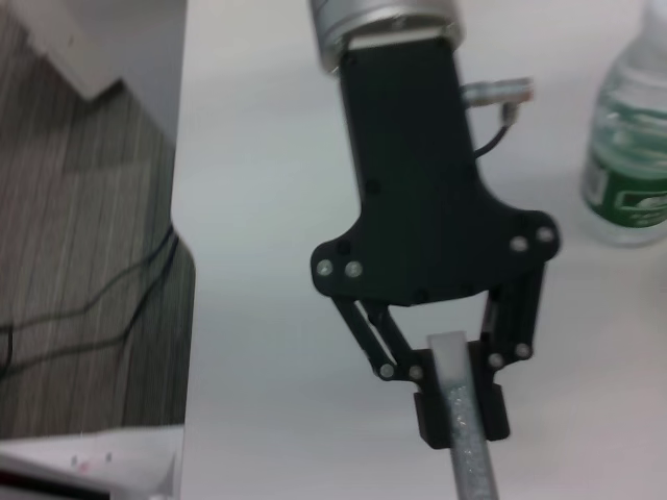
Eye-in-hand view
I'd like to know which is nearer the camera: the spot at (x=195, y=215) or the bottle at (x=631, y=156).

The bottle at (x=631, y=156).

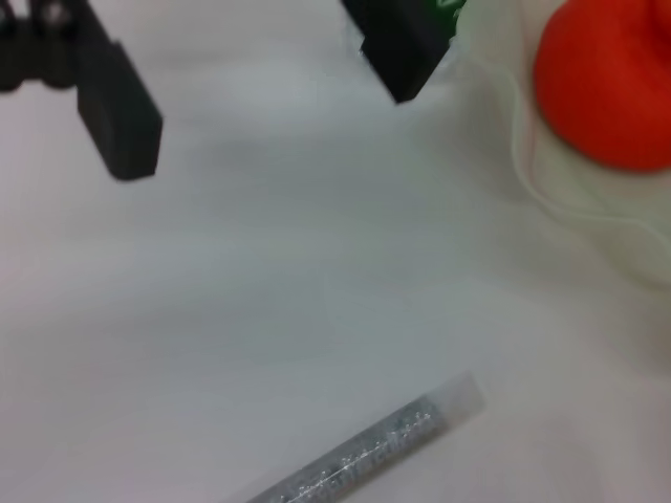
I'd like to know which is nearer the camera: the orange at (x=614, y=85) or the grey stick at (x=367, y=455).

The grey stick.

